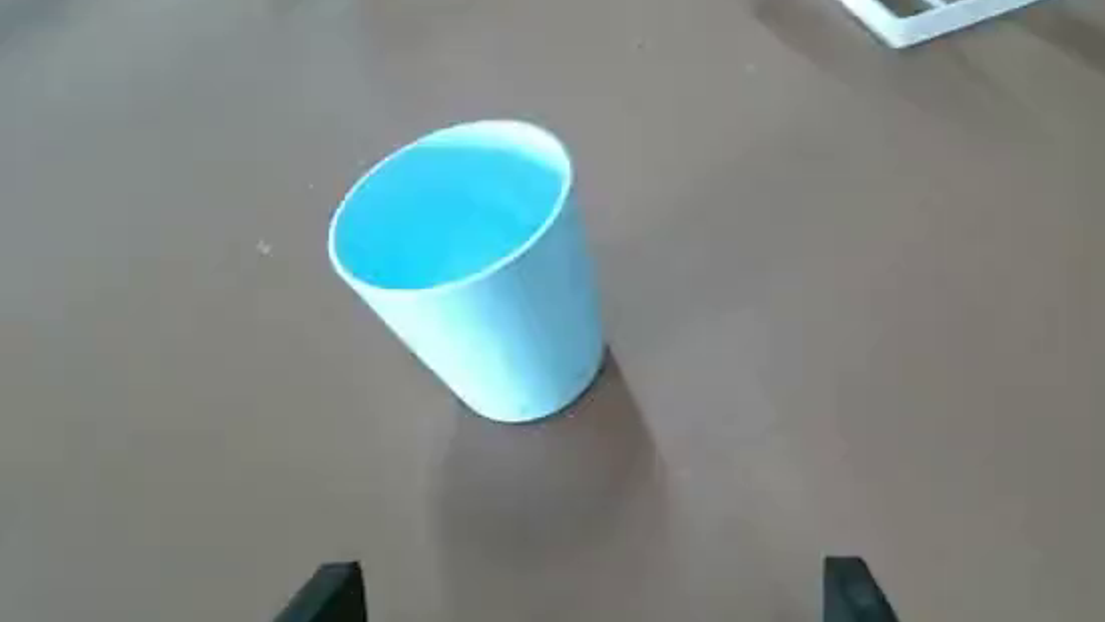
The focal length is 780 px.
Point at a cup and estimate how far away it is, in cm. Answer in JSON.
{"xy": [456, 237], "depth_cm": 27.5}
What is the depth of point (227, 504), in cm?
28.0
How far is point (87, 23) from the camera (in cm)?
64.0
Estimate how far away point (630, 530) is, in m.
0.242
